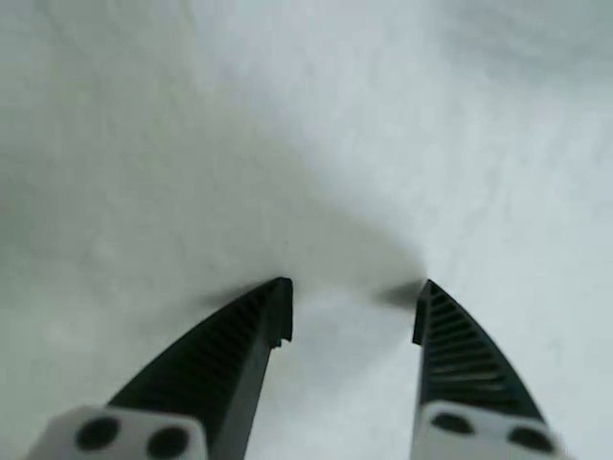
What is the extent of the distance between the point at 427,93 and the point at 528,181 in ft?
0.12

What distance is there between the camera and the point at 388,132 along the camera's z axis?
0.365 feet

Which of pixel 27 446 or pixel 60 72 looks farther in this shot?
pixel 27 446

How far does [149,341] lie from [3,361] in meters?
0.04

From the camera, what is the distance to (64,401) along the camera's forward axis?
0.400 feet

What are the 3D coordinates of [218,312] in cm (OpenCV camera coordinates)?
(-2.4, 2.1, 10.8)

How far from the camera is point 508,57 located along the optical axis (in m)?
0.11

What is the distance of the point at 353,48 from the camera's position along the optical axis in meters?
0.11

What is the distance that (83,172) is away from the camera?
0.11 metres

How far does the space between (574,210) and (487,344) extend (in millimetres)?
52

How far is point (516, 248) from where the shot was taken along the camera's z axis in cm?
12.2

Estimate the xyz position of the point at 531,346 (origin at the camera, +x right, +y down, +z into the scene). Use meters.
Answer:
(0.064, 0.035, 0.130)

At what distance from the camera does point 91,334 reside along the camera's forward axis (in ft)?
0.39

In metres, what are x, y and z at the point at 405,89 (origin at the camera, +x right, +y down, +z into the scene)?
(0.022, -0.035, 0.109)

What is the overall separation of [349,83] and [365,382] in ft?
0.28

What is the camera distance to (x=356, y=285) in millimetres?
121

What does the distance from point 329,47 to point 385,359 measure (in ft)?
0.29

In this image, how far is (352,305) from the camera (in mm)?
122
